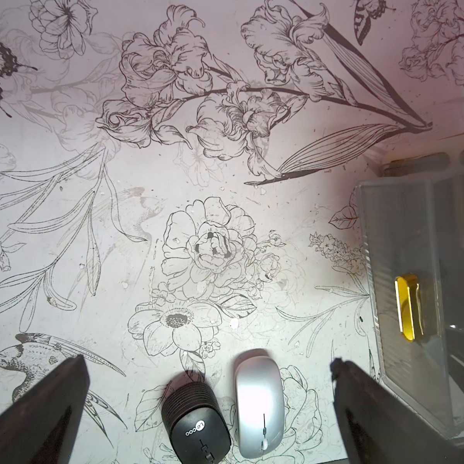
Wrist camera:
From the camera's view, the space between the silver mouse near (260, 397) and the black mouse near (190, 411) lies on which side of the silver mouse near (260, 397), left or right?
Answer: Left
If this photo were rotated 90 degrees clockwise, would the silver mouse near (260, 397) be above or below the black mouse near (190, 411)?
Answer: Below
